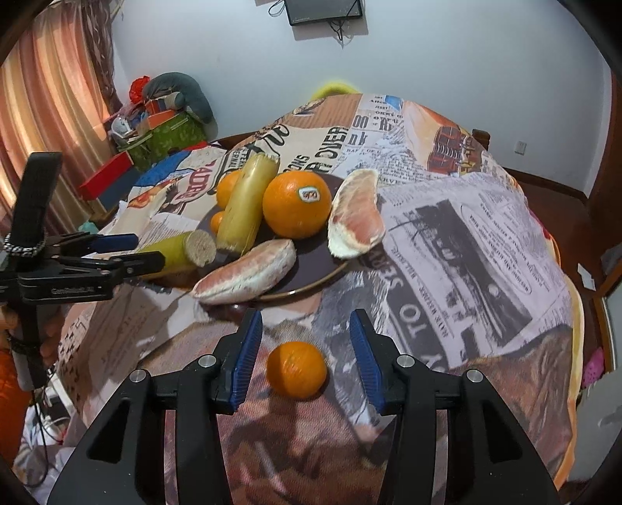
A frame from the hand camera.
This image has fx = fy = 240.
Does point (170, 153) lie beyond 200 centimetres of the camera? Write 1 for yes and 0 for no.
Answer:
0
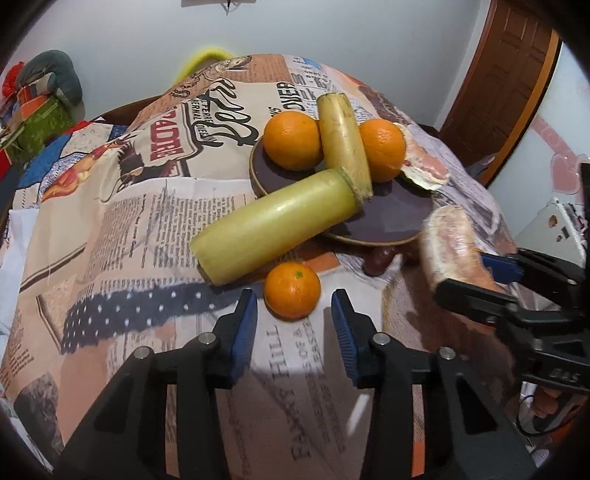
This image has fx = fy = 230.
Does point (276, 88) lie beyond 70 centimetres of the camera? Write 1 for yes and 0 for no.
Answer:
0
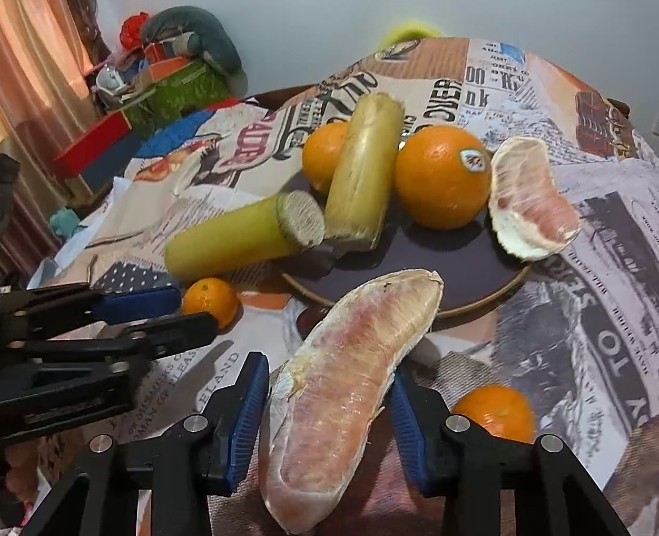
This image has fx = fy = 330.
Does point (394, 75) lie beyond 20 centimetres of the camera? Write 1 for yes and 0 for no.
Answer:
1
